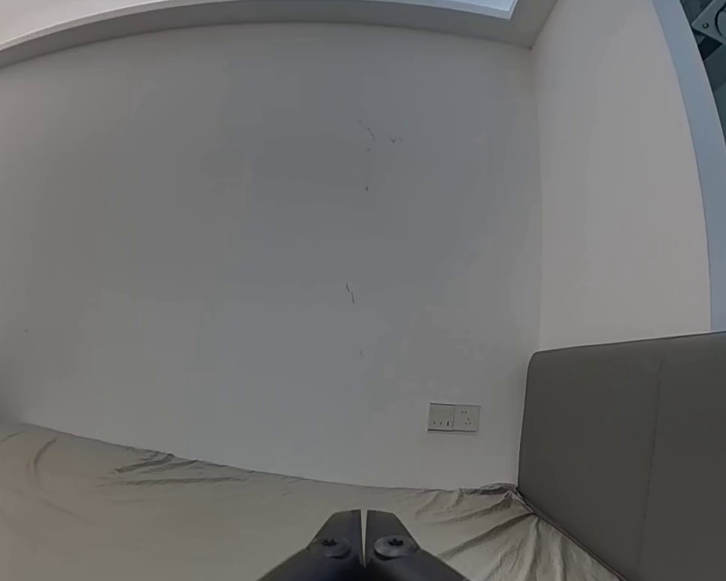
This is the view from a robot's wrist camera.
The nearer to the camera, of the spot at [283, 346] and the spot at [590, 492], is the spot at [590, 492].
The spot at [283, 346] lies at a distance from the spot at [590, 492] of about 1.04 meters.
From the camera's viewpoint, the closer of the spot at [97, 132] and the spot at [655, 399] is the spot at [655, 399].
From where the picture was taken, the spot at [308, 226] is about 1.51 meters away.
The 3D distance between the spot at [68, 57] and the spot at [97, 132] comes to 0.66 meters.
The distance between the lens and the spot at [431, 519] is 1.03 meters.
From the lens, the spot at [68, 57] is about 1.69 meters away.
